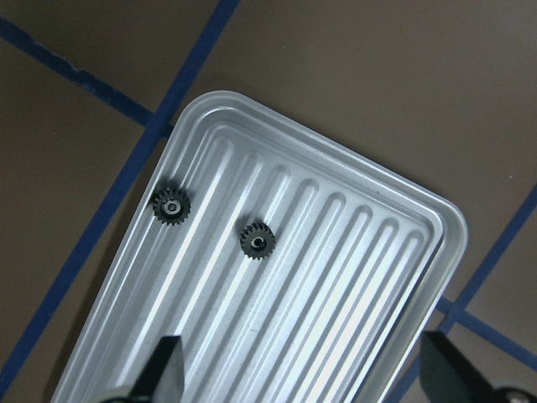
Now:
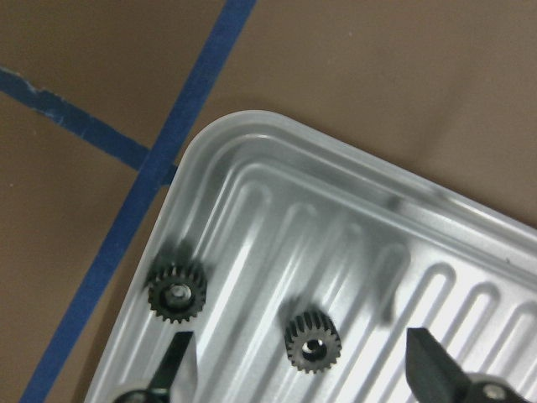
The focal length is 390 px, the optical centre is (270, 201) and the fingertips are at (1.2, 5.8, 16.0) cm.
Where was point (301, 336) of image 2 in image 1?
[251, 235]
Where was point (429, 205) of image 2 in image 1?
[331, 156]
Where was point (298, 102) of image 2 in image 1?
[252, 87]
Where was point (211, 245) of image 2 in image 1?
[193, 178]
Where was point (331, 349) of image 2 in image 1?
[268, 243]
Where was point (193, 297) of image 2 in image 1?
[182, 208]
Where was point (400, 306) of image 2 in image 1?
[313, 220]
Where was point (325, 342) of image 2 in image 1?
[265, 239]
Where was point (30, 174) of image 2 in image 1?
[69, 126]
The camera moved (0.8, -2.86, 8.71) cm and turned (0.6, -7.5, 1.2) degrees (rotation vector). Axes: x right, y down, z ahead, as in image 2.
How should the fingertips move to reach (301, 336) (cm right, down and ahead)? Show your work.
In image 1: (251, 235)
Lens distortion: small
Without the rotation = (251, 235) rotated by (-0.6, 7.5, -1.2) degrees = (303, 239)
Disparity in y = 239 - 336 = -97 px
Pixels from centre = 239 - 201 = 38 px
Depth = (focal length * move down - pixels from centre * move ahead) / disparity = (390 * (-2.86) - 38 * 8.71) / (-97) = (-1115.4 - 330.98) / (-97) = -1446.38 / (-97) = 14.9 cm
Right of the camera = (x - centre x) * depth / focal length = (301 - 270) * 14.9 / 390 = 1.2 cm
Down from the camera = (y - centre y) * depth / focal length = (336 - 201) * 14.9 / 390 = 5.2 cm
Offset = (right, down, depth) - fingertips = (1.2, 5.2, 14.9) - (1.2, 5.8, 16.0) = (0.0, -0.6, -1.1) cm
If I closed now, would that point be between the fingertips? yes
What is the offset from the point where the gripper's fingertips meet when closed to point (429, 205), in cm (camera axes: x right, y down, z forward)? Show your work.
In image 1: (331, 156)
Lens distortion: small
Without the rotation = (331, 156) rotated by (-0.6, 7.5, -1.2) degrees = (384, 157)
Disparity in y = 157 - 205 = -48 px
Pixels from centre = 157 - 201 = -44 px
Depth = (focal length * move down - pixels from centre * move ahead) / disparity = (390 * (-2.86) - (-44) * 8.71) / (-48) = (-1115.4 - (-383.24)) / (-48) = -732.16 / (-48) = 15.3 cm
Right of the camera = (x - centre x) * depth / focal length = (429 - 270) * 15.3 / 390 = 6.2 cm
Down from the camera = (y - centre y) * depth / focal length = (205 - 201) * 15.3 / 390 = 0.2 cm
Offset = (right, down, depth) - fingertips = (6.2, 0.2, 15.3) - (1.2, 5.8, 16.0) = (5.0, -5.6, -0.7) cm
If I closed now, would that point be between the fingertips? no
